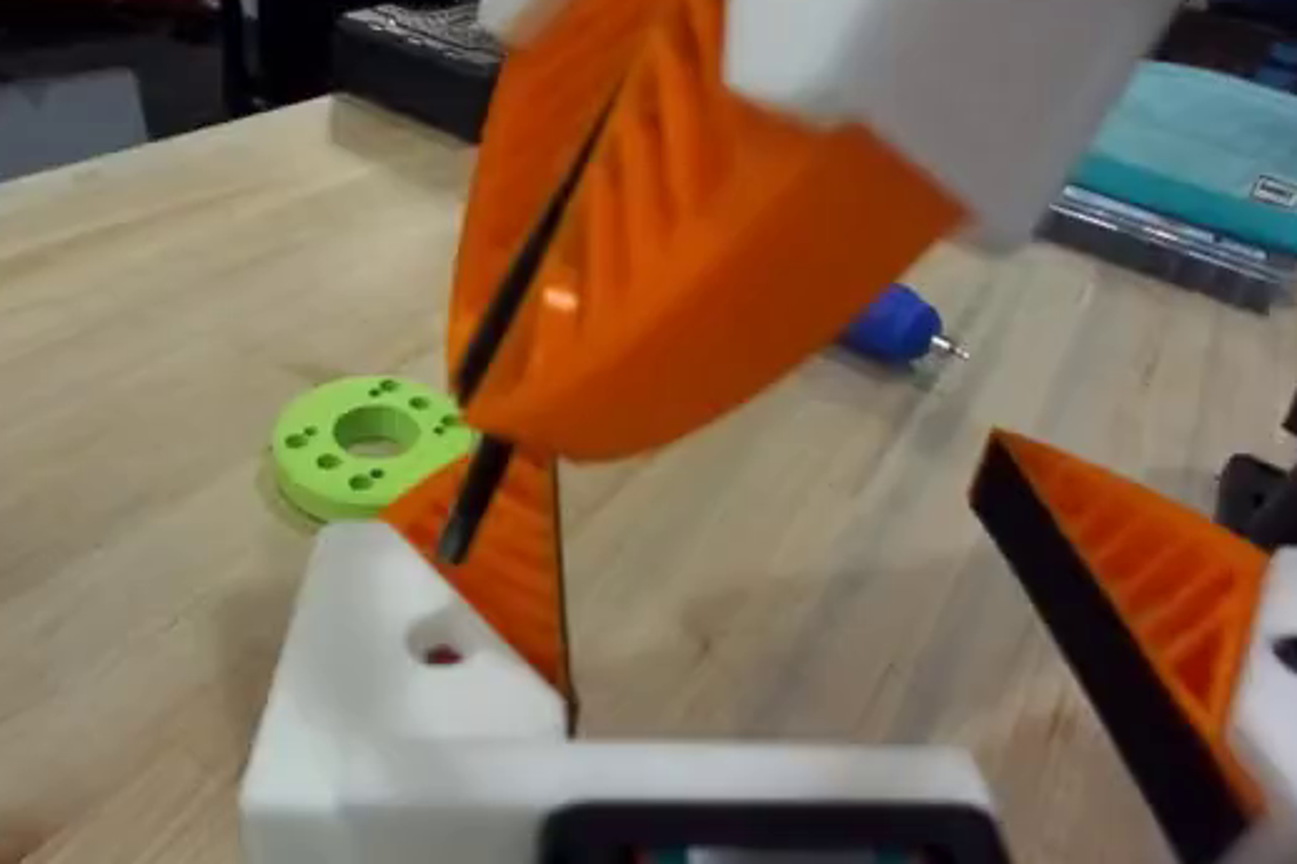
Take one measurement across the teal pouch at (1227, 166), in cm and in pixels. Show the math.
Physical span ≈ 11.7 cm
Endpoints: (1208, 226), (1255, 83)
Span in pixels = √((1255 - 1208)² + (226 - 83)²) = 151 px
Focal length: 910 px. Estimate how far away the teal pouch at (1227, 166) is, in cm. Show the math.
Depth = focal length × physical span / span in pixels = 910 × 11.7 / 151 = 70.5 cm
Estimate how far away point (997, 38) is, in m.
0.088
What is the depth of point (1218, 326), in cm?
65.0
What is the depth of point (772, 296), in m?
0.104
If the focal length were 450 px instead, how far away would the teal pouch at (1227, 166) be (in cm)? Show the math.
Depth = focal length × physical span / span in pixels = 450 × 11.7 / 151 = 34.9 cm
